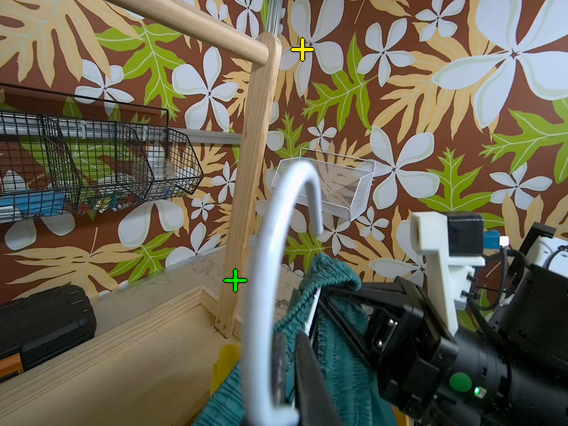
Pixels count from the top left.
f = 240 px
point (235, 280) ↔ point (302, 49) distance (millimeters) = 686
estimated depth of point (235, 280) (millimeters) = 508
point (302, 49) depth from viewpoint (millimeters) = 753
